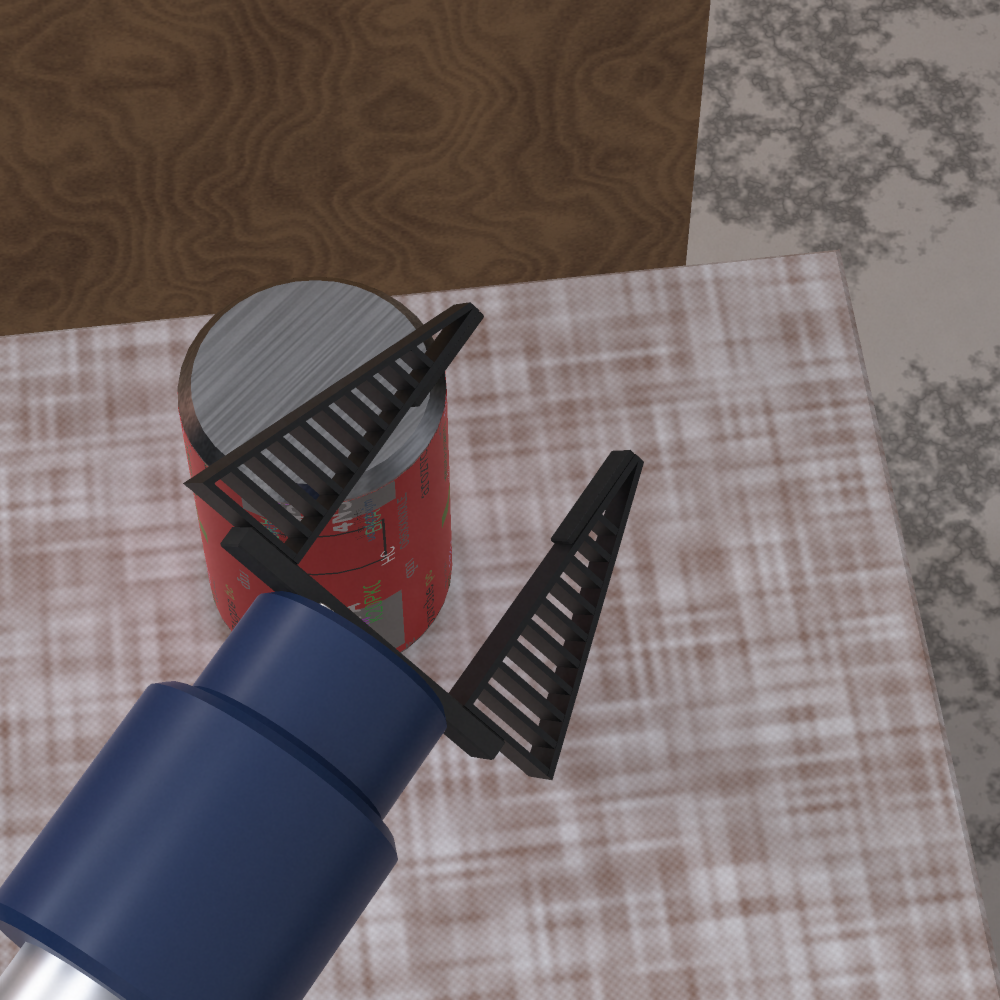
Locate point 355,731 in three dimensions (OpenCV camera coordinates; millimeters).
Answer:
(-34, 54, 687)

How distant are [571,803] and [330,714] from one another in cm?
19.5

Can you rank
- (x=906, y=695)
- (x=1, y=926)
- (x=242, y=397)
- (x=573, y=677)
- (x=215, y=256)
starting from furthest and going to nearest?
(x=215, y=256)
(x=906, y=695)
(x=242, y=397)
(x=573, y=677)
(x=1, y=926)

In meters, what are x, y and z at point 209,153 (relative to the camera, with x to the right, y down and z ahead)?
(-0.128, -0.153, 1.305)

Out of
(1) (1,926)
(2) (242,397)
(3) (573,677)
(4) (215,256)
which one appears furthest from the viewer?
(4) (215,256)

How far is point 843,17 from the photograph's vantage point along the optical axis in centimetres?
180.2

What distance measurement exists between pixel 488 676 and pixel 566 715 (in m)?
0.024

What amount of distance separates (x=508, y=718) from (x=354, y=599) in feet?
0.389

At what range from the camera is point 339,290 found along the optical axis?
2.703ft

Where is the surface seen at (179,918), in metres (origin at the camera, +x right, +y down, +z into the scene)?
(-0.072, 0.093, 0.660)

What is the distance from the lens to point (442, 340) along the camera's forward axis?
72.8 cm

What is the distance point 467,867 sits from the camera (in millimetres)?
856

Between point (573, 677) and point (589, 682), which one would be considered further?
point (589, 682)

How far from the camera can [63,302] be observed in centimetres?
139.0

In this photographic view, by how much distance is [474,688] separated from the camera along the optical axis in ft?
2.381

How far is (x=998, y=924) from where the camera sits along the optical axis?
1.507 metres

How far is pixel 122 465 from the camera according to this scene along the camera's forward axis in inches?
36.36

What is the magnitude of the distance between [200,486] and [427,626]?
0.662 feet

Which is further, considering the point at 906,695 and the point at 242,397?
the point at 906,695

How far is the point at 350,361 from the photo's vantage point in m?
0.812

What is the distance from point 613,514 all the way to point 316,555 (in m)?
0.106

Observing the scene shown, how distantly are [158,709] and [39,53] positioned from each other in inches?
23.82
